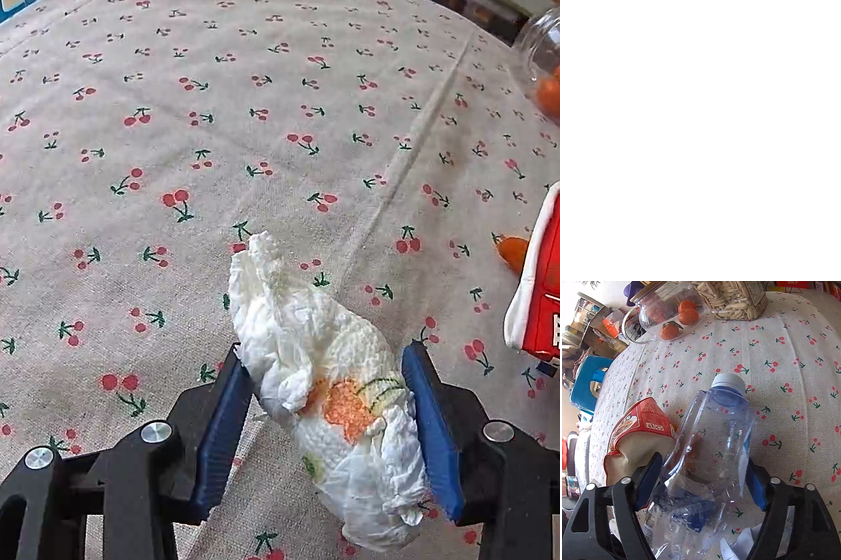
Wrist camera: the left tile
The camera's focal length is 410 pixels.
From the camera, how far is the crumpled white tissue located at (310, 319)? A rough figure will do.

The depth is 10 cm.

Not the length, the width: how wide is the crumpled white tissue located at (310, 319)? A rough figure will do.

roughly 3 cm

